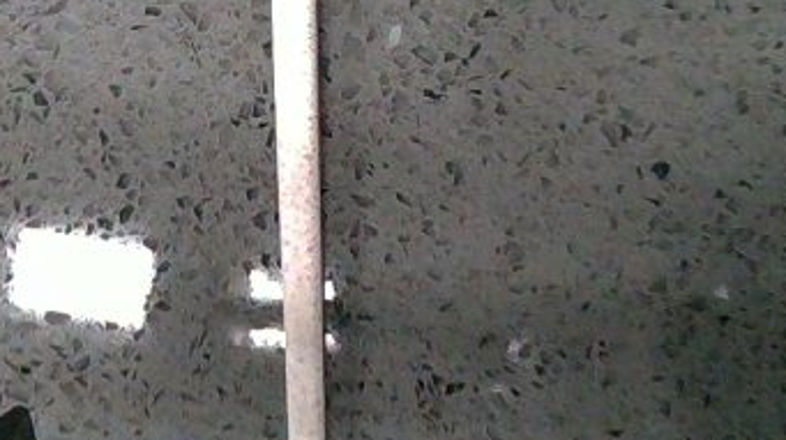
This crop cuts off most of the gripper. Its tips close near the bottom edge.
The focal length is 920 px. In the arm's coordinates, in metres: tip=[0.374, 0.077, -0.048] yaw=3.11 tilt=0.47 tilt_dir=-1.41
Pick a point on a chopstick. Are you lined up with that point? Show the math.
Chopstick: at (296, 220)
Spot straight below the gripper: (400, 348)
Error right in the image ≈ -0.017 m
Error up in the image ≈ 0.020 m
Image right, in the arm's axes = (cos(yaw), sin(yaw)) = (cos(3.11), sin(3.11)) = (-1.000, 0.032)
Image up, in the arm's axes = (-sin(yaw), cos(yaw)) = (-0.032, -1.000)
Move = error right × image right + error up × image up = -0.017 × (-1.000, 0.032) + 0.020 × (-0.032, -1.000) = (0.016, -0.021) m
Target = tip + move = (0.374, 0.077) + (0.016, -0.021) = (0.390, 0.056) m
Distance to move = √(0.016² + (-0.021)²) = 0.026 m
Lined up (within 0.02 m)? 0.026 ≥ 0.02, so no
